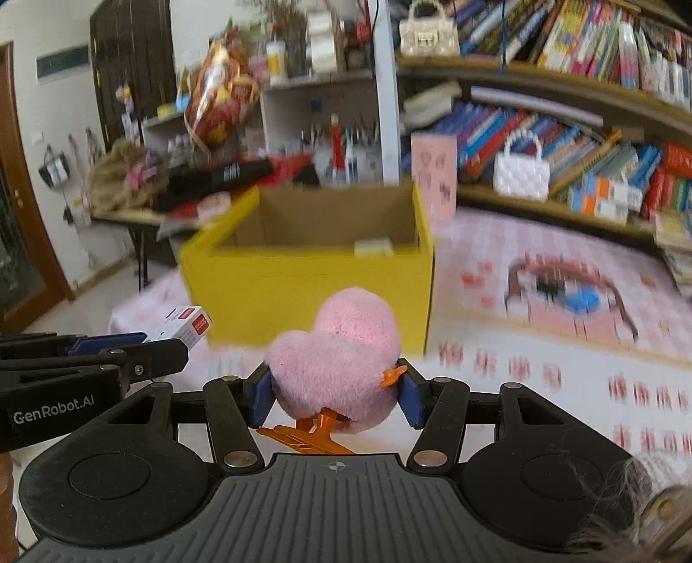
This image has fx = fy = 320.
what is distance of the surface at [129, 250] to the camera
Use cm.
227.5 cm.
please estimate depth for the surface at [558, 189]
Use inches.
22.0 in.
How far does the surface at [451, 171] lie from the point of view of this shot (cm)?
53.0 cm.
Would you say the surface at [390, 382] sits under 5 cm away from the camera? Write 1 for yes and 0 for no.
0
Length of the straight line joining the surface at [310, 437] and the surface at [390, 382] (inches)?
1.4 in.
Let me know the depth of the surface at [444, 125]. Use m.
0.644 m.
